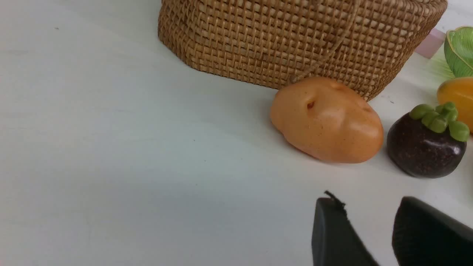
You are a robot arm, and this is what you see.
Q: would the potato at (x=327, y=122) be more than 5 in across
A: no
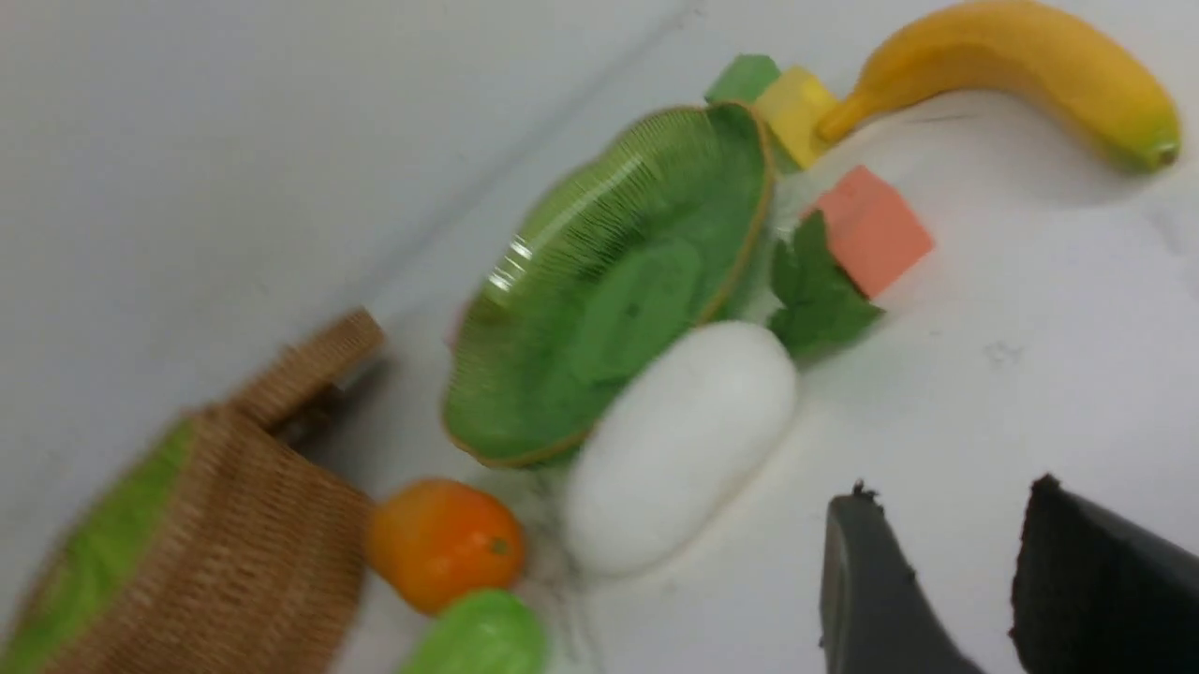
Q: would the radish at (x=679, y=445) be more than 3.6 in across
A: no
